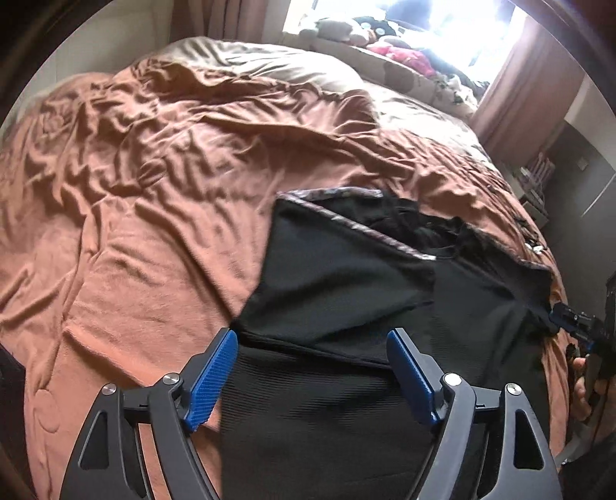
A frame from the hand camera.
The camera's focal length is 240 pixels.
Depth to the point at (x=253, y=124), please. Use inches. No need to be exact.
About 14 inches.
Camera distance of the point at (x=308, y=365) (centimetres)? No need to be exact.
Somewhere near 21 centimetres.
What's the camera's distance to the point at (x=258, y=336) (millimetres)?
Somewhere near 210 millimetres.
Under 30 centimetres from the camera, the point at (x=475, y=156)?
no
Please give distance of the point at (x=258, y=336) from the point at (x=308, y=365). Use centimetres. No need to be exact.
Around 5 centimetres, point to point.
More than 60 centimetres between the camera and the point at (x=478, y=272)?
no
